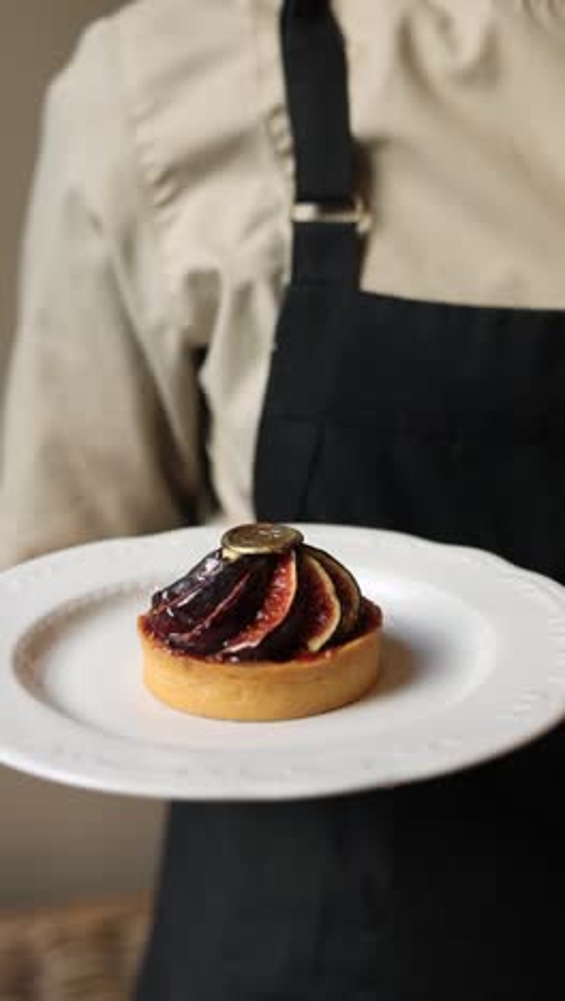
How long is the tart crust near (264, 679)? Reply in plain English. The real-world length of the tart crust near (264, 679) comes to approximately 86 mm.
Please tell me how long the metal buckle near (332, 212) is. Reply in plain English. In the real world, the longest dimension of the metal buckle near (332, 212) is about 34 mm.
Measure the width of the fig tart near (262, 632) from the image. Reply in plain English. Width-wise, the fig tart near (262, 632) comes in at 91 mm.
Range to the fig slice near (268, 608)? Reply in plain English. The fig slice near (268, 608) has a depth from the camera of 901 mm.
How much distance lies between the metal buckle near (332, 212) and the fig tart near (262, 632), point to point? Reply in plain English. The metal buckle near (332, 212) and the fig tart near (262, 632) are 225 mm apart.
